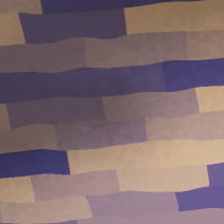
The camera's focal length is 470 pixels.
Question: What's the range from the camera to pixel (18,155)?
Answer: 32.2cm

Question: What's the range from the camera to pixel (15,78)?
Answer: 30.0cm

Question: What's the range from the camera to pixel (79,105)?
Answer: 30.3cm

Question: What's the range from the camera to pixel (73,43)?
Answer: 28.7cm

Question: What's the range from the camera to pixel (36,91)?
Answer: 30.2cm

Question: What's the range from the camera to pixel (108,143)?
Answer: 31.1cm

